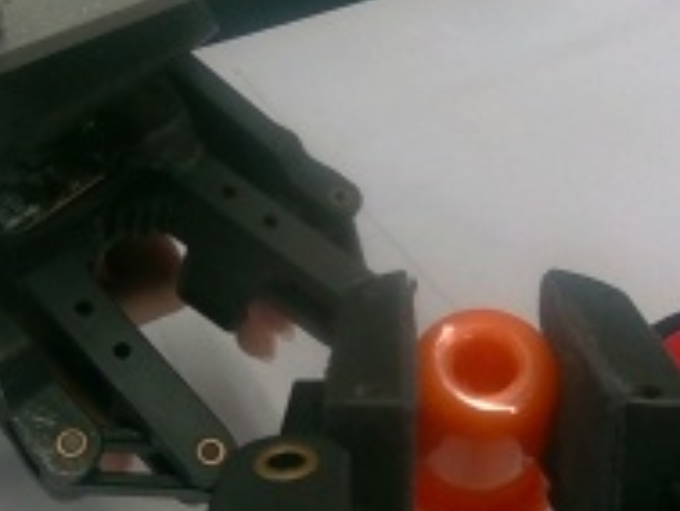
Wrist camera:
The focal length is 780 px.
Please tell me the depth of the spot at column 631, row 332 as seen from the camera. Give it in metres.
0.078 metres
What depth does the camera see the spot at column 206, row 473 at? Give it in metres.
0.132 metres
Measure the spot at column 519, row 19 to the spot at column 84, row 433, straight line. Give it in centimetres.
39.9 centimetres
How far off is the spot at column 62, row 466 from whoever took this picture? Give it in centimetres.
12.6 centimetres
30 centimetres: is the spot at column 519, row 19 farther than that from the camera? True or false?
true
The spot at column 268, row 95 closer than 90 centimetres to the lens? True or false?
true
